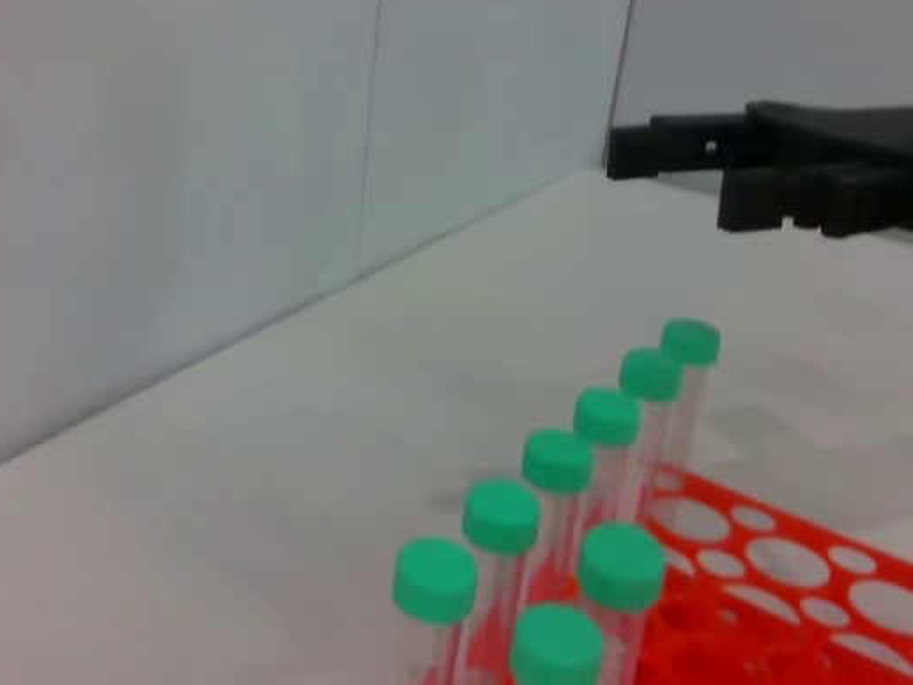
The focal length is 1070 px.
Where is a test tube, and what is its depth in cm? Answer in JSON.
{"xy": [623, 560], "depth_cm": 26.2}
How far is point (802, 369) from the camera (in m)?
0.65
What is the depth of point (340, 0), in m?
0.60
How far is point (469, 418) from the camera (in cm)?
56.1
